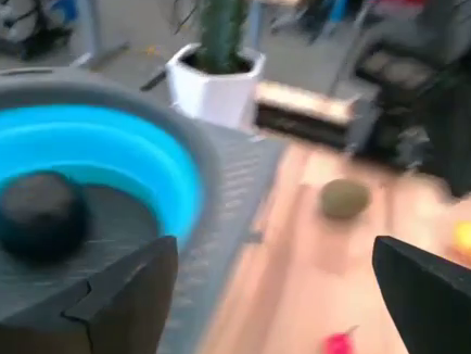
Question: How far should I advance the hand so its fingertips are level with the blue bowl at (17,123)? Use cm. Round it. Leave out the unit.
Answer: 14

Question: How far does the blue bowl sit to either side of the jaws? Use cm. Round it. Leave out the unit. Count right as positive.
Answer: -17

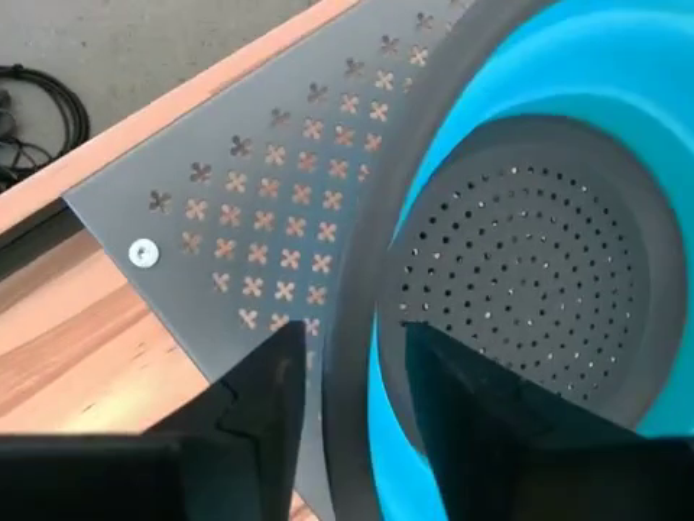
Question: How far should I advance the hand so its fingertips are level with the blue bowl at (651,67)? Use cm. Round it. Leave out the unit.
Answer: 7

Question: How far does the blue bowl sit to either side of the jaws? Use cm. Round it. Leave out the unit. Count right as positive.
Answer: 10

